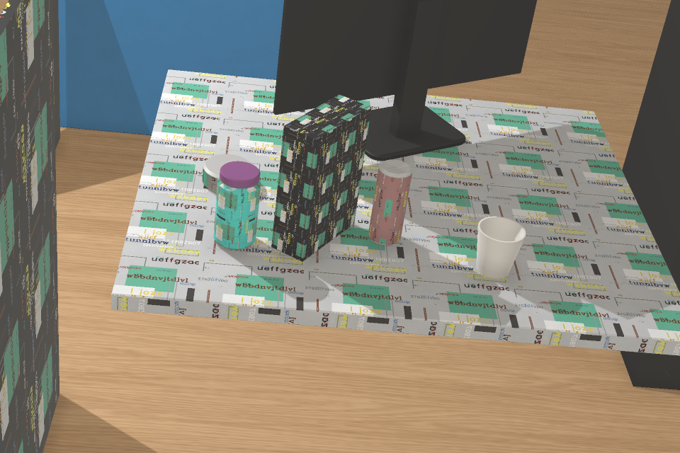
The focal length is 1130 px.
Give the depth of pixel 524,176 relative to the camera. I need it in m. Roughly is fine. Close to 2.1 meters.
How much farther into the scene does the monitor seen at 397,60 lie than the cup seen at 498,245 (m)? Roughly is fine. Around 0.3 meters deeper.
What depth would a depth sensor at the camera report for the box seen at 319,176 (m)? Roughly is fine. It's 1.7 meters away.
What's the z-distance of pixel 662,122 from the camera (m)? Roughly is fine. The camera is 3.0 meters from pixel 662,122.
